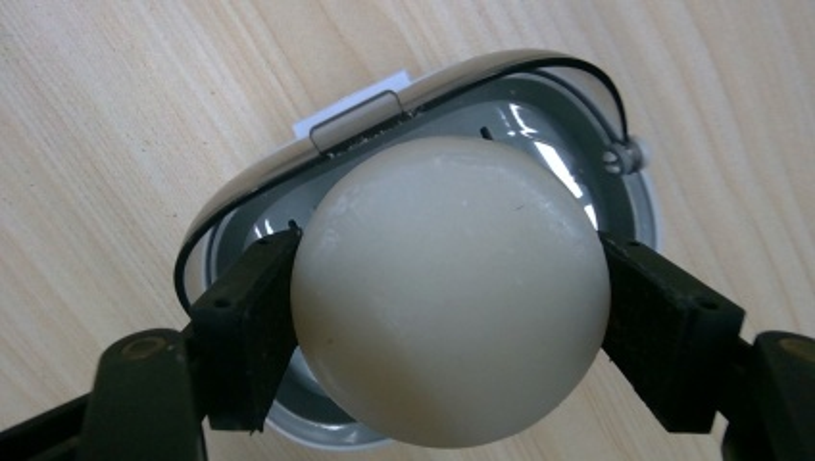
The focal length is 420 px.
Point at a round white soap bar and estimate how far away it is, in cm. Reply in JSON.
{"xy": [450, 275], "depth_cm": 7.6}
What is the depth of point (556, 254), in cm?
7.6
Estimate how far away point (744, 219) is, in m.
0.17
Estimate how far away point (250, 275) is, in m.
0.07
